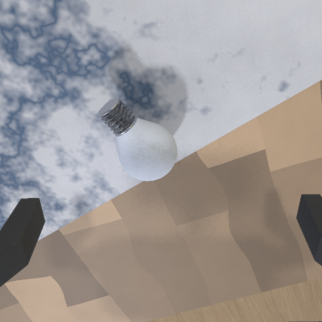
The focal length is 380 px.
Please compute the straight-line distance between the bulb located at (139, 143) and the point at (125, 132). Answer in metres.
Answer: 0.009m
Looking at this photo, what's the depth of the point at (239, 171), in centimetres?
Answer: 22.6cm
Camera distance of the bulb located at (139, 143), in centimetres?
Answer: 18.3cm
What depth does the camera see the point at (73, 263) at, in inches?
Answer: 10.6in
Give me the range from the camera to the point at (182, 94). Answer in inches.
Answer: 7.8in
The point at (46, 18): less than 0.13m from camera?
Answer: No
